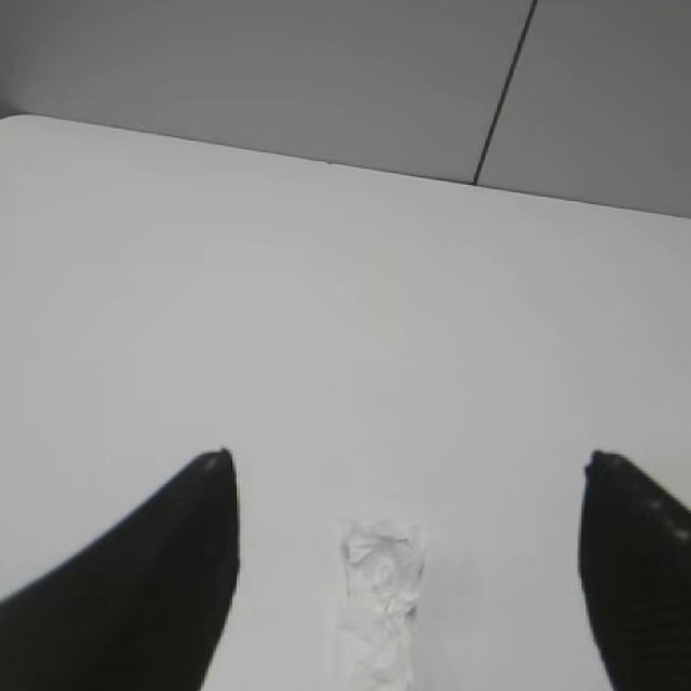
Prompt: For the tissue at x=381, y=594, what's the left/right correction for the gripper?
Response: Left by 0.5 in.

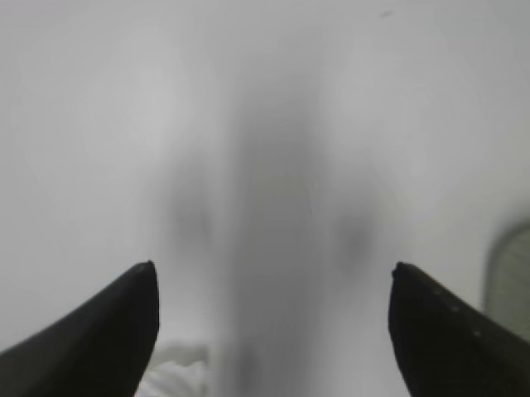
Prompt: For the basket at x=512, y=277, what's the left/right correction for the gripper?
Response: Right by 5.9 in.

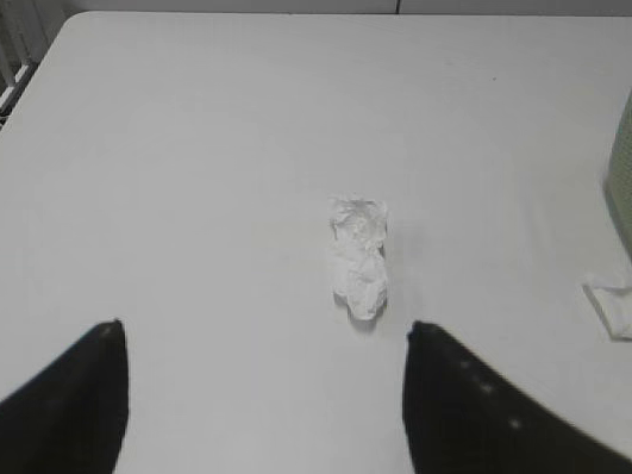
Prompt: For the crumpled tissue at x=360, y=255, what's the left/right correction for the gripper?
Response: Right by 2.8 in.

